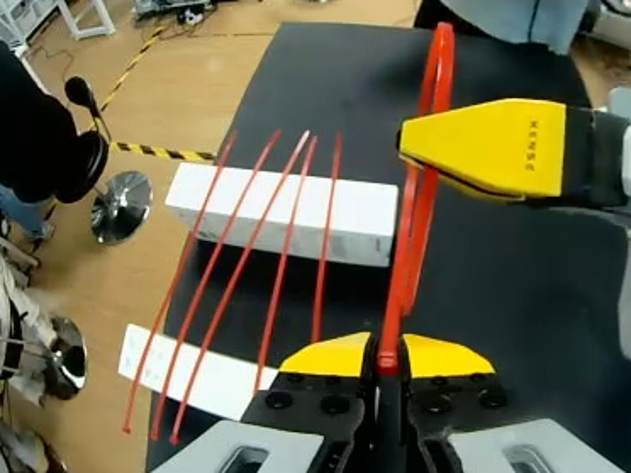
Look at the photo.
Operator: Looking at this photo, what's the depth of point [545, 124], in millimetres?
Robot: 79 millimetres
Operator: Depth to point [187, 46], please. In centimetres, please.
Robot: 199.6 centimetres
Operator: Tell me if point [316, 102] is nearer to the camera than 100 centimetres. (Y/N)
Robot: Y
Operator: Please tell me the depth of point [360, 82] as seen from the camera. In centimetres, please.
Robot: 61.0 centimetres
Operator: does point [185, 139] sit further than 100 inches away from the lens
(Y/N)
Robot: N
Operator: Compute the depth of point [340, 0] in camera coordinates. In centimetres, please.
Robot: 199.9 centimetres
